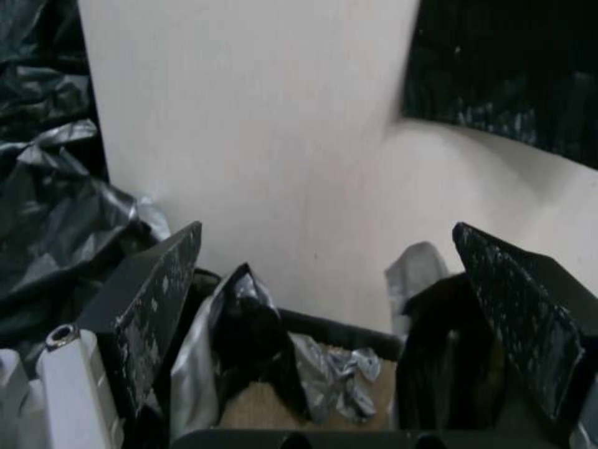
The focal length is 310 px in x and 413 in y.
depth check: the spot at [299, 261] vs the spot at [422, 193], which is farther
spot at [299, 261]
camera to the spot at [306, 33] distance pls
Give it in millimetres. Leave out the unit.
386
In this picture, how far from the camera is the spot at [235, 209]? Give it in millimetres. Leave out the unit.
520
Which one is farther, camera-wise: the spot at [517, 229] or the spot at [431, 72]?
spot at [517, 229]
